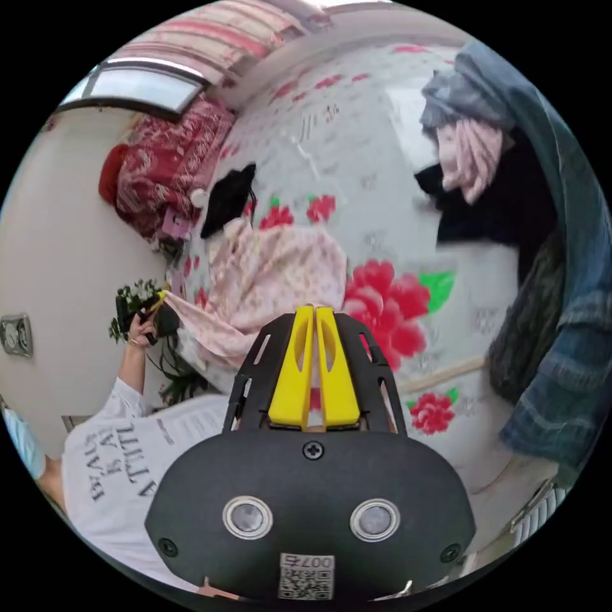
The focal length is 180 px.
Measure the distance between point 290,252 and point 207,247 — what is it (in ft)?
1.929

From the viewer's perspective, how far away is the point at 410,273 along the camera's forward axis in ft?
0.878

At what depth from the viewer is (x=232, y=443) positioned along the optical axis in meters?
0.046

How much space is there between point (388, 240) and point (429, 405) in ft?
0.971

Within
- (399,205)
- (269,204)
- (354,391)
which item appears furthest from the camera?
(269,204)

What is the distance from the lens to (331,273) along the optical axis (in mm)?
355

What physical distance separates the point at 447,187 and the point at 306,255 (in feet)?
0.998

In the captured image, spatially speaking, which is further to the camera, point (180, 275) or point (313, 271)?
point (180, 275)

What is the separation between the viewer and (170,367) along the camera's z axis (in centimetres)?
119.0

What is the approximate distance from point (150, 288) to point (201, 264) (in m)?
0.389

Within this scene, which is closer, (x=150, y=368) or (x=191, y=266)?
(x=191, y=266)

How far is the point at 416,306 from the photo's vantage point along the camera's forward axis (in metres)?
0.261

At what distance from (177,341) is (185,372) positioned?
0.900ft

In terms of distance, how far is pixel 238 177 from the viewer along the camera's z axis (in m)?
0.543

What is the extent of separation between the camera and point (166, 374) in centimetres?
112.5

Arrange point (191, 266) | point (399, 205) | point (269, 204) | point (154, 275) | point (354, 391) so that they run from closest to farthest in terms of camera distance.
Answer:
point (354, 391) < point (399, 205) < point (269, 204) < point (191, 266) < point (154, 275)

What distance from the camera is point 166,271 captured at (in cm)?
112.8

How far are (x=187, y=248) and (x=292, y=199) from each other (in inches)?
35.54

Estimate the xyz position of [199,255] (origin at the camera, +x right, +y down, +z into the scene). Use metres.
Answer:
(-0.560, -0.300, 0.809)

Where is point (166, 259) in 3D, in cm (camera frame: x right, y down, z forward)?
(-109.9, -42.1, 111.0)

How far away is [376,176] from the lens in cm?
29.6

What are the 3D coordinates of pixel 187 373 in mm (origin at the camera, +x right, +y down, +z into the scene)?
(-901, 455, 1129)

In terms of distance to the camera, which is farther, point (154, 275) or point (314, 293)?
point (154, 275)
